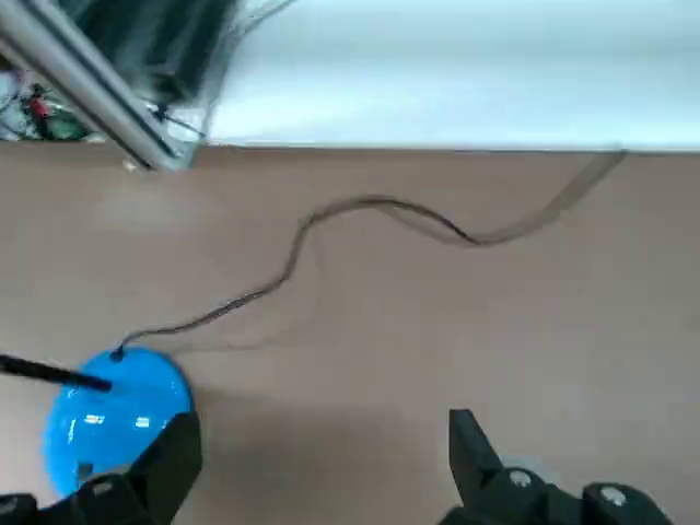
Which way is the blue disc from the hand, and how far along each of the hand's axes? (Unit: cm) left 20.6 cm, down 11.0 cm and forward 18.8 cm
